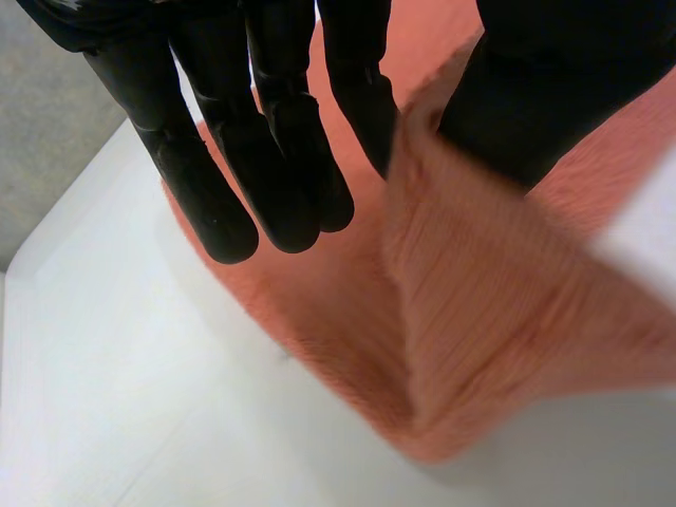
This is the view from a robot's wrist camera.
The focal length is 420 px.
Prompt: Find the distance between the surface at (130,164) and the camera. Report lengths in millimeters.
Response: 507

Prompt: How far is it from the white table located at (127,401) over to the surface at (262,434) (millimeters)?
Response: 129

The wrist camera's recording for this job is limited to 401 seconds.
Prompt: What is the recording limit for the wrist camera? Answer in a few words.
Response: 401 seconds

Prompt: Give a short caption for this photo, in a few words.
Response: Black robotic hand handling an orange cloth

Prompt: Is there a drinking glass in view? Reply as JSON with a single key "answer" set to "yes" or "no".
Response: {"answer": "no"}

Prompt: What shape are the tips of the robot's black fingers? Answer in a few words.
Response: Rounded

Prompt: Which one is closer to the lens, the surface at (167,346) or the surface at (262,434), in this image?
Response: surface at (262,434)

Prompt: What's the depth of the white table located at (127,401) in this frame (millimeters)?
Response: 297

